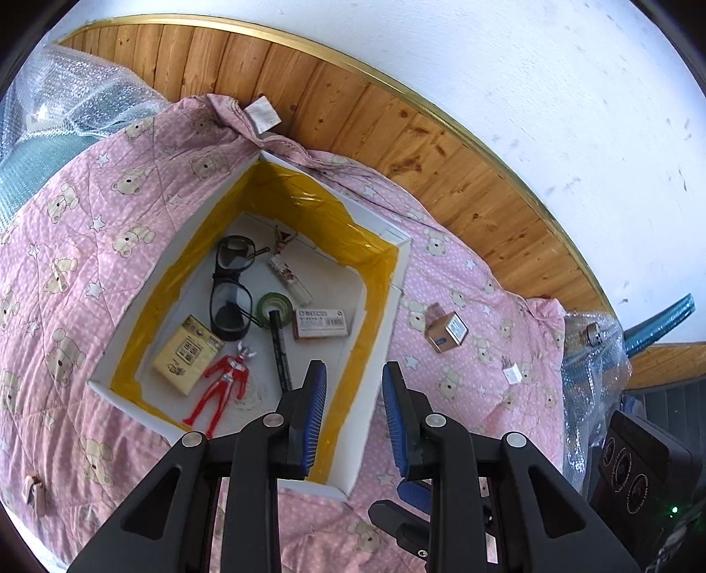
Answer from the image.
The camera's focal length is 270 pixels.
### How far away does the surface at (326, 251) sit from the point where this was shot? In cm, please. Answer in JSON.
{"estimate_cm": 39.7}

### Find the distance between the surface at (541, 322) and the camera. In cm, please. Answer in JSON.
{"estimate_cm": 62.2}

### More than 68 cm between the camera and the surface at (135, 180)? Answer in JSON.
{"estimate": false}

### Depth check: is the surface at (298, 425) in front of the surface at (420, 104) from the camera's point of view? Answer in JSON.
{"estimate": true}

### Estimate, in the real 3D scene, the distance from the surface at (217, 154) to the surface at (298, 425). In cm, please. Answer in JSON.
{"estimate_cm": 46.3}

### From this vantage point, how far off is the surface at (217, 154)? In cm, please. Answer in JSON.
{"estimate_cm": 37.3}

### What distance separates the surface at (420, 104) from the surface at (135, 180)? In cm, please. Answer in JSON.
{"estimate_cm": 45.2}

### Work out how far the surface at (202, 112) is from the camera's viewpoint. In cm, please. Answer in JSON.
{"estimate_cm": 34.0}

